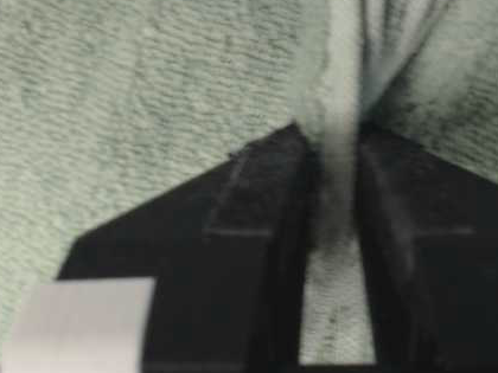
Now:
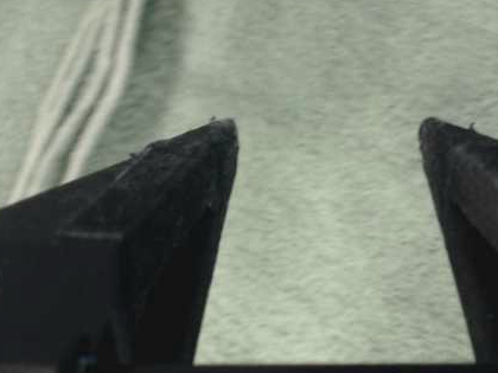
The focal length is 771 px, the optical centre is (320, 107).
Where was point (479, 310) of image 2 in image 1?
on the gripper
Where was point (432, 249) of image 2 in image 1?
out of view
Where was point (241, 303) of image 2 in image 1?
out of view
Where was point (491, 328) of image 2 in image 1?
on the gripper
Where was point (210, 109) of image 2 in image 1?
hidden
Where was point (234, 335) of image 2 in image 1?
out of view
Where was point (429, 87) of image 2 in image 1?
out of view
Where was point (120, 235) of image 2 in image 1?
on the gripper
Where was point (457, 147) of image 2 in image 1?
on the gripper
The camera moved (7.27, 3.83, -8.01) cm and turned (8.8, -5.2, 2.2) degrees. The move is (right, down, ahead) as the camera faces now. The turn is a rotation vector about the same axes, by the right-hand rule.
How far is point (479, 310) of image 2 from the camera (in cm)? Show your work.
Same point in image 1: it moves with the camera, so can't triangulate
Depth ≈ 12.0 cm
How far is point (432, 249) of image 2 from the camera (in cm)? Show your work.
Same point in image 1: out of view, so can't triangulate
Depth ≈ 22.8 cm
